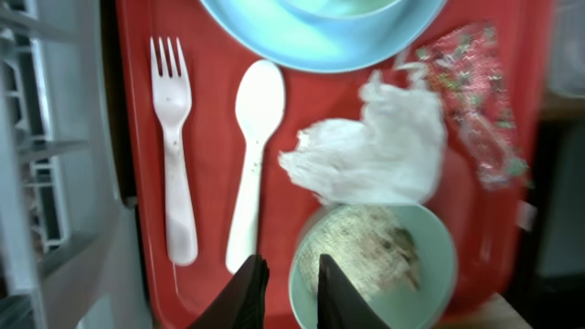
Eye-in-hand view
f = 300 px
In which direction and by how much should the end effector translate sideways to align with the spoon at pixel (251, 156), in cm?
2.9 centimeters to the left
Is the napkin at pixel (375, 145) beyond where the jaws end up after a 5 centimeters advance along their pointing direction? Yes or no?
yes
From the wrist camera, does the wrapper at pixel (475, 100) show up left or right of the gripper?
right
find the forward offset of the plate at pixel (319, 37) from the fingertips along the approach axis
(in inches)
5.9 inches
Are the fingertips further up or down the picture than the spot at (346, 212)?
down
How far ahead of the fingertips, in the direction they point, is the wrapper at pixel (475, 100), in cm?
16.1 centimeters
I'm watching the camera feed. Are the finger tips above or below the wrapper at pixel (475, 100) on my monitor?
below
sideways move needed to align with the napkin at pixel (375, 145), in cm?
5.5 centimeters to the right
